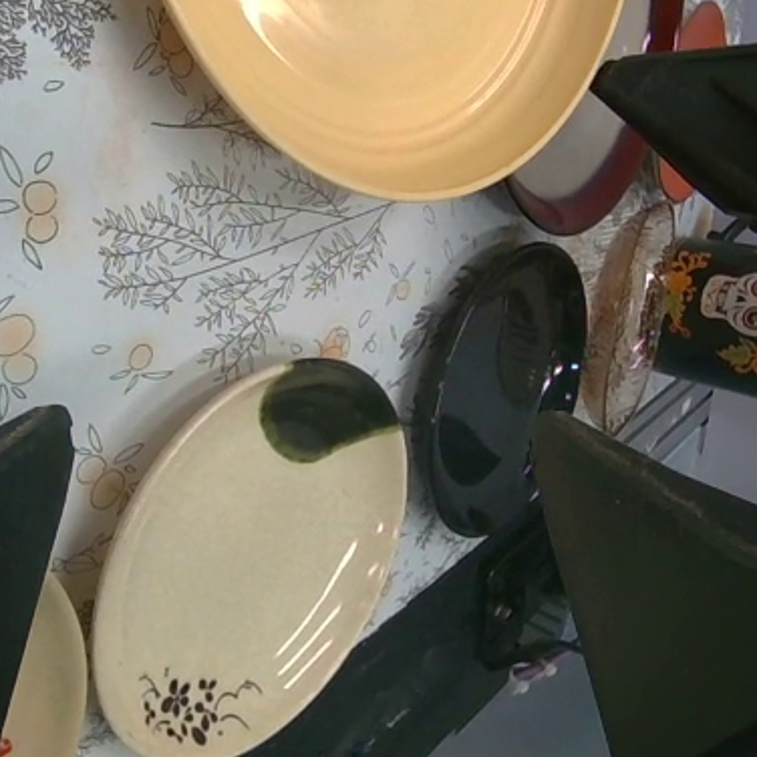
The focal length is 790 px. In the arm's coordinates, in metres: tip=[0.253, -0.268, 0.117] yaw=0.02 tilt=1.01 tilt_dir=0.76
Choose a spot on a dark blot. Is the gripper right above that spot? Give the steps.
Dark blot: pixel (325, 411)
Going straight down, the gripper lands at: (27, 336)
Error right in the image ≈ 0.110 m
Error up in the image ≈ -0.050 m
Image right, in the arm's axes = (cos(yaw), sin(yaw)) = (cos(0.02), sin(0.02)) = (1.000, 0.020)
Image up, in the arm's axes = (-sin(yaw), cos(yaw)) = (-0.020, 1.000)
Move = error right * image right + error up * image up = 0.110 * (1.000, 0.020) + (-0.050) * (-0.020, 1.000) = (0.111, -0.048) m
Goal = tip + move = (0.253, -0.268) + (0.111, -0.048) = (0.364, -0.316) m
Length of the move = sqrt(0.111^2 + (-0.048)^2) = 0.121 m
Lined up (within 0.02 m)? 0.121 >= 0.02, so no
